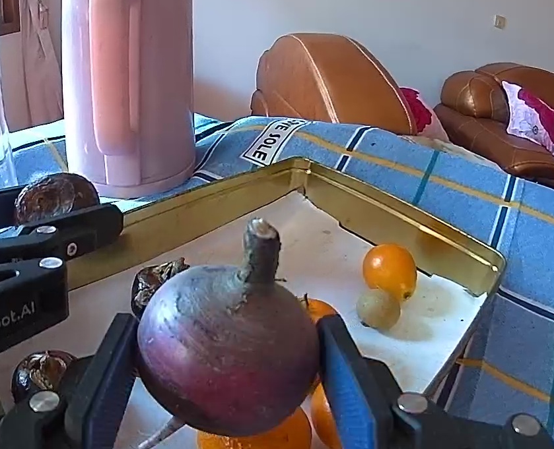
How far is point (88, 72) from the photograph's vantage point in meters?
0.30

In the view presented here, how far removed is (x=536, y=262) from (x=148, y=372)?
0.31 m

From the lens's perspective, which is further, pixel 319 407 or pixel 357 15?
pixel 357 15

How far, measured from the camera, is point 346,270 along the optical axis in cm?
29.1

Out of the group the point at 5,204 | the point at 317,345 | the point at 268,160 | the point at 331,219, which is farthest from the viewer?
the point at 268,160

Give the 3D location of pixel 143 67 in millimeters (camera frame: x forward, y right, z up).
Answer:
(306, -108, 131)

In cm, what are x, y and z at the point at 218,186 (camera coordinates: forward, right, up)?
(29.1, -4.2, 2.8)

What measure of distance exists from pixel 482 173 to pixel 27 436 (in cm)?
37.0

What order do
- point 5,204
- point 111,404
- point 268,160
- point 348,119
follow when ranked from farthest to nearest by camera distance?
point 348,119 > point 268,160 > point 5,204 > point 111,404

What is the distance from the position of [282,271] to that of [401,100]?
1.06 metres

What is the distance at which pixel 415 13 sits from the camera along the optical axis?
86.28 inches

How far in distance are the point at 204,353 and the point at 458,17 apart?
2.80m

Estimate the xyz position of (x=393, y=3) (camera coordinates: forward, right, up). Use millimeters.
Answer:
(2154, 755, 1337)

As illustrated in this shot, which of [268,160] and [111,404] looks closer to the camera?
[111,404]

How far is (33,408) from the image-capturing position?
0.207 feet

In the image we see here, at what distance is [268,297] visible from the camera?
0.329 feet

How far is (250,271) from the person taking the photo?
3.91 inches

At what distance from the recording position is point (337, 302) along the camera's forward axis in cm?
26.1

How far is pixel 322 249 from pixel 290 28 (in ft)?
7.32

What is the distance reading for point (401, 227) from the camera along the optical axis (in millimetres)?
302

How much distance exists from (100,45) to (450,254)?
28.8cm

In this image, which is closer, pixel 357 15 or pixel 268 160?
pixel 268 160

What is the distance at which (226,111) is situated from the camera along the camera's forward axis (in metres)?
2.45
